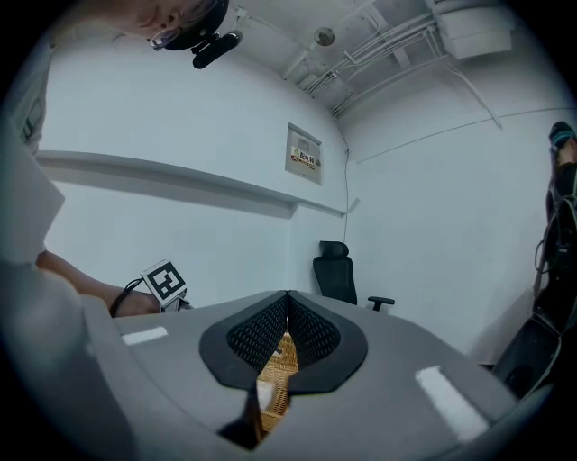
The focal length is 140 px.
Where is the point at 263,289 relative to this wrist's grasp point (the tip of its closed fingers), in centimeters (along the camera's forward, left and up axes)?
(86.6, 18.4, -44.7)

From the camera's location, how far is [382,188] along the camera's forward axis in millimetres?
1206

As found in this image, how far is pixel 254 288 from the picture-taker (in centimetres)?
93.6

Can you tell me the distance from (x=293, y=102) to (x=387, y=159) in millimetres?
1169

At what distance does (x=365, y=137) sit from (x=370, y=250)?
4.416ft

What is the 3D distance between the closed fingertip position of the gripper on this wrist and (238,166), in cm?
86.4

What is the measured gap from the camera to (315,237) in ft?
3.916

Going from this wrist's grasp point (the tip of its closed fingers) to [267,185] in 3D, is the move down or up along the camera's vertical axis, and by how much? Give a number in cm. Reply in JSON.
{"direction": "up", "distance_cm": 32.5}

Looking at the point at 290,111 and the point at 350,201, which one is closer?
the point at 290,111

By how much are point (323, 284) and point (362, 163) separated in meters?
1.393

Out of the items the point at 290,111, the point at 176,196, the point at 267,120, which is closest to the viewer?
the point at 176,196

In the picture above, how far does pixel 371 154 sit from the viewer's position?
1.303m

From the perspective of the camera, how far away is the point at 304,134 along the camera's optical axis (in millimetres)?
1225

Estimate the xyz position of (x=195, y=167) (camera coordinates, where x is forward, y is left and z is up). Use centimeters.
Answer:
(63.8, 52.3, 31.8)

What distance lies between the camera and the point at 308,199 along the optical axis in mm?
1115

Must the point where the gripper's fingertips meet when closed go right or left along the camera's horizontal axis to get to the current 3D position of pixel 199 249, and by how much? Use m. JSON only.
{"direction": "left", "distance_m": 0.550}

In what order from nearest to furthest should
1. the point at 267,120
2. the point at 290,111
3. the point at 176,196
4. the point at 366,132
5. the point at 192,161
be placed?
the point at 192,161
the point at 176,196
the point at 267,120
the point at 290,111
the point at 366,132

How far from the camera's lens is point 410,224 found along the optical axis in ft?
3.179

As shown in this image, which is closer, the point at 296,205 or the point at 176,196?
the point at 176,196

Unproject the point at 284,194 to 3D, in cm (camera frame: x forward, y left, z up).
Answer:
(100.9, 3.1, 22.5)

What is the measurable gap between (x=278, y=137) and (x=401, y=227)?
1347 mm

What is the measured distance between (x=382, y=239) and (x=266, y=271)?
1.128m

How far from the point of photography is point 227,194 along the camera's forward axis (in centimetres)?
88.6

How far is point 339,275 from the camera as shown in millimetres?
1121

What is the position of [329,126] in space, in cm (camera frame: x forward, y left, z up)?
(148.5, -52.8, 126.8)

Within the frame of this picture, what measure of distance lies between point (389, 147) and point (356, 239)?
1075 millimetres
